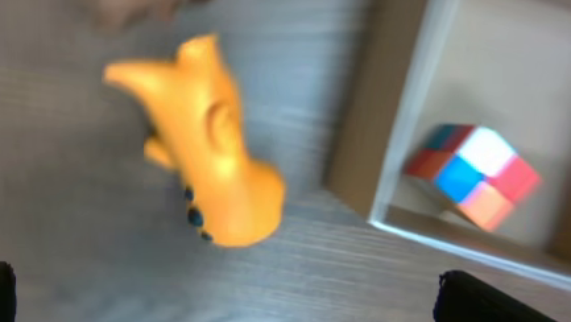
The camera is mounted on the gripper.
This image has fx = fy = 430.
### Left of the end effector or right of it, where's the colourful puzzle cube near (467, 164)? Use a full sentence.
Relative to the gripper, the colourful puzzle cube near (467, 164) is on the right.

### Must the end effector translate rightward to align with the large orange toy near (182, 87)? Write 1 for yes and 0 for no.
0

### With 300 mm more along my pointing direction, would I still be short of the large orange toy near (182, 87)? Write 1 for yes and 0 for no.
0

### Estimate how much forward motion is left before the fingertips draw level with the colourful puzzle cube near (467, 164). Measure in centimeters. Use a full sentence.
In the gripper's forward direction, the gap from the tips to the colourful puzzle cube near (467, 164) measures 17.0 cm.

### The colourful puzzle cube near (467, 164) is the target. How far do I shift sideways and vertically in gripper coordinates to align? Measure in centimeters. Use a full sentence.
To line the gripper up with the colourful puzzle cube near (467, 164) in its own frame, it should move 15.5 cm to the right and 6.8 cm down.

